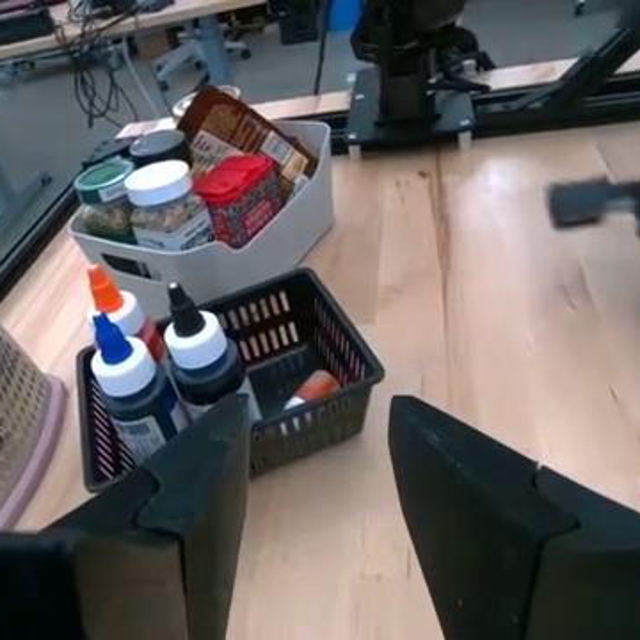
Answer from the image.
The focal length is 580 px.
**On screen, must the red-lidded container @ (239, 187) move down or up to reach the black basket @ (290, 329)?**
Down

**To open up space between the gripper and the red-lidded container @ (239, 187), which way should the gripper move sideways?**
Right

